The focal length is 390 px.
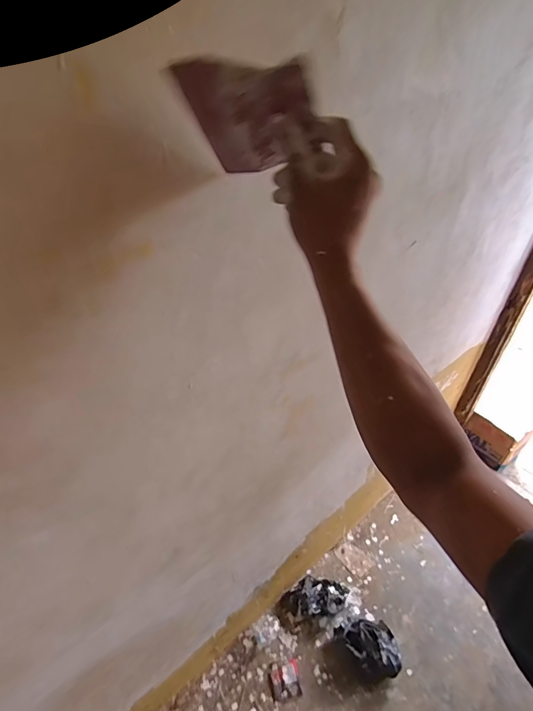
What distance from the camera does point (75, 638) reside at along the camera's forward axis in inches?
25.55

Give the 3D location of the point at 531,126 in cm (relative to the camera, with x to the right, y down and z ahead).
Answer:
(54.0, -46.6, 78.5)

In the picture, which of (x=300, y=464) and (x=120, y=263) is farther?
(x=300, y=464)

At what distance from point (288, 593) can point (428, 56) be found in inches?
56.02

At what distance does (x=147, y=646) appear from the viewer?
2.760ft

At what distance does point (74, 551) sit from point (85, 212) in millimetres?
457

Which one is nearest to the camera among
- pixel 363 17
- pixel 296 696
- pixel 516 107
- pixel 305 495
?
pixel 363 17

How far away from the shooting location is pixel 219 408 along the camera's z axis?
0.585m

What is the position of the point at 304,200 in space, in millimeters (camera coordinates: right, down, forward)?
(31, -129, 321)

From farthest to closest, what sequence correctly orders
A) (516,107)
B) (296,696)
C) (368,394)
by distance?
(296,696) > (516,107) > (368,394)

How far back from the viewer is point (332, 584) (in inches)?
51.56

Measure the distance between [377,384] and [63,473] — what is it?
37.4 cm

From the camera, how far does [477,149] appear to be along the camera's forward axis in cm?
68.3

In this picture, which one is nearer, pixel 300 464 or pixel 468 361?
pixel 300 464

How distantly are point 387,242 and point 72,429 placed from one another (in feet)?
1.808

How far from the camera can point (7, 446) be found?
0.395 m

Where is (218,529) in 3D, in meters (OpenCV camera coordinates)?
(-0.098, 0.357, 0.792)

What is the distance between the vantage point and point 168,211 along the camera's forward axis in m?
0.384

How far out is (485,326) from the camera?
126.4cm

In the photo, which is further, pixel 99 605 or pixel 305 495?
pixel 305 495

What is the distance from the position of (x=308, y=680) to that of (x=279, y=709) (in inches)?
4.19

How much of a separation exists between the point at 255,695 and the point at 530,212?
155.1cm

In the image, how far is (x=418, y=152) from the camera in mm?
592
